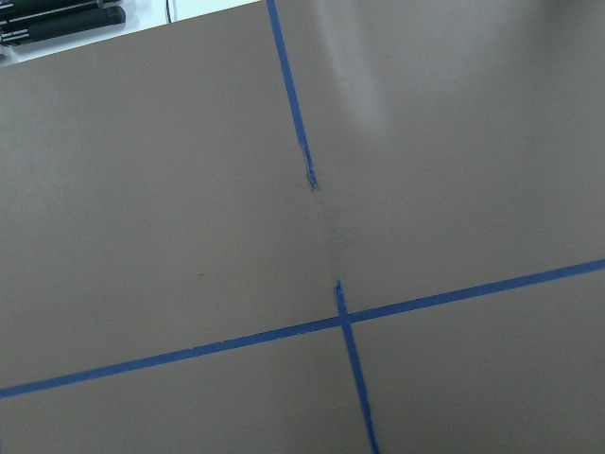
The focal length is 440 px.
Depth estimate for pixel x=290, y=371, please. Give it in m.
About 0.457 metres.
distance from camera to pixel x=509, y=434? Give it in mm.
I'd estimate 424 millimetres.
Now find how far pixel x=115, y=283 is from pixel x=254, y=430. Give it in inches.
Somewhere around 8.8 inches.
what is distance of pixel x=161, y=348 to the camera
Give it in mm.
It's 477 millimetres away.
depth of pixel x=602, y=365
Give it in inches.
It's about 16.8 inches away.
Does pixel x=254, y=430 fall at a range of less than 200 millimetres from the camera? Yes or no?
No.
